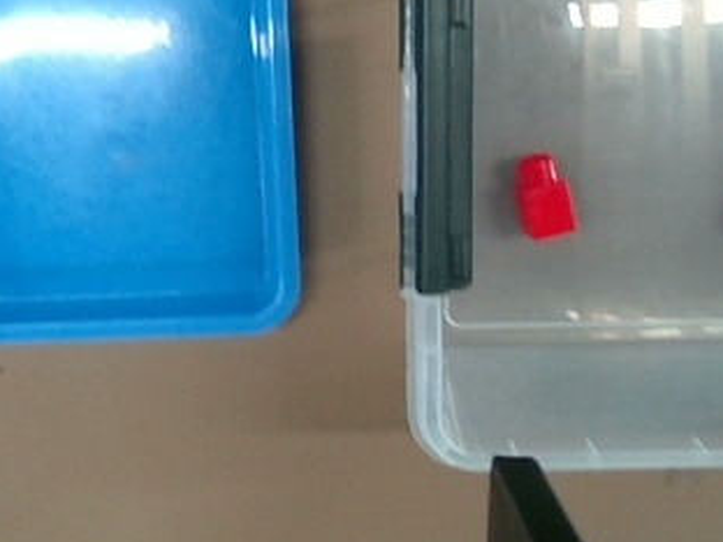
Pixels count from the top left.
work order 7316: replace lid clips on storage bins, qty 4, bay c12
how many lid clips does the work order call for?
4 clips
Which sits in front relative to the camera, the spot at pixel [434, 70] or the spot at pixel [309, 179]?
spot at pixel [434, 70]
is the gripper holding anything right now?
no, it doesn't look like it's holding anything.
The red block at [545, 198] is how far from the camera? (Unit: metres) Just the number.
0.635
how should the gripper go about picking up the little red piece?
come straight down from above and pinch it gently by its flat sides.
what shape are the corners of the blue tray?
rounded
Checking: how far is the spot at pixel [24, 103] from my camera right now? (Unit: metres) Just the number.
0.631
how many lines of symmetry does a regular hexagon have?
six
